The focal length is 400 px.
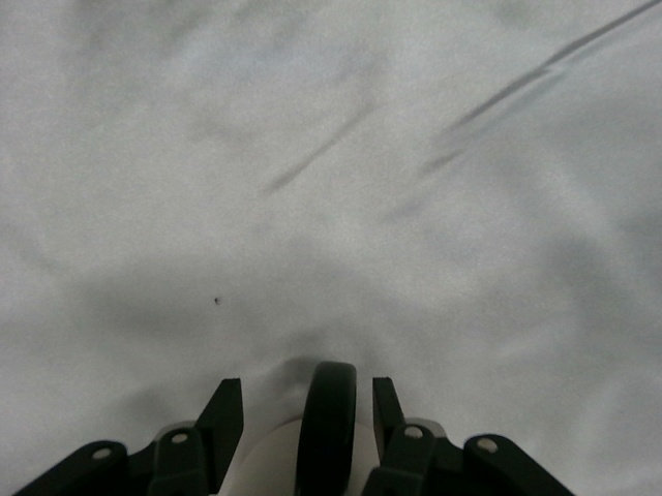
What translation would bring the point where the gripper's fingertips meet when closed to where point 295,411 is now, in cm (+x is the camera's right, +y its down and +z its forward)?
(-0.7, 1.8, 2.6)

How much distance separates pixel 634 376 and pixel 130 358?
23.4 centimetres

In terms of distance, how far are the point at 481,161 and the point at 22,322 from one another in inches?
9.09

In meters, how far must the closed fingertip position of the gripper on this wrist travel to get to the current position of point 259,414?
0.042

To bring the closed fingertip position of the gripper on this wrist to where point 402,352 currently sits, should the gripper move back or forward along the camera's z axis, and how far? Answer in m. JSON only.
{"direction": "forward", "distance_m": 0.020}

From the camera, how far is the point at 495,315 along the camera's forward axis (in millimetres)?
179

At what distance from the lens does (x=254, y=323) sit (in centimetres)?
18.7

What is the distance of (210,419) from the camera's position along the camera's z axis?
0.125 meters

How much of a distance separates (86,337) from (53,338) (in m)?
0.017

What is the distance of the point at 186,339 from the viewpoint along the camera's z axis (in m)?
0.190

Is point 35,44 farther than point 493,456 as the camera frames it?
Yes

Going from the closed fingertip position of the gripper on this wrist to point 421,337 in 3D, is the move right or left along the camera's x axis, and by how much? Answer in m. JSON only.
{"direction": "right", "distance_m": 0.051}

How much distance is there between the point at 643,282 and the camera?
17.3cm

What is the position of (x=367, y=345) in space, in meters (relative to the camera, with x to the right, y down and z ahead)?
(0.016, 0.044, 0.185)

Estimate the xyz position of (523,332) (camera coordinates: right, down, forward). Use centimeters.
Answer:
(8.6, 3.7, 17.9)

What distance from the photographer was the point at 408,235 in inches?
7.01

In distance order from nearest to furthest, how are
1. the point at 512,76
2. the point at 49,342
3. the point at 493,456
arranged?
the point at 493,456
the point at 512,76
the point at 49,342

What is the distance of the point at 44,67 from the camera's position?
0.182m

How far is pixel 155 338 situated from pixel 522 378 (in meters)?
0.173

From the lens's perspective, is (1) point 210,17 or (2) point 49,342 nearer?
(1) point 210,17

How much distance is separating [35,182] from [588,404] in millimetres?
277

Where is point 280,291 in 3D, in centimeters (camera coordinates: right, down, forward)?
(-2.4, 2.0, 18.5)

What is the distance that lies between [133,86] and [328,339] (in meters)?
0.146

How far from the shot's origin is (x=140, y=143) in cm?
18.2

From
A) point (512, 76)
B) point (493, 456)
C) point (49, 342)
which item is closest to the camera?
point (493, 456)

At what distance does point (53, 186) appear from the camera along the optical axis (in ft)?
0.615

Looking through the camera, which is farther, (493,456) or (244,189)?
(244,189)
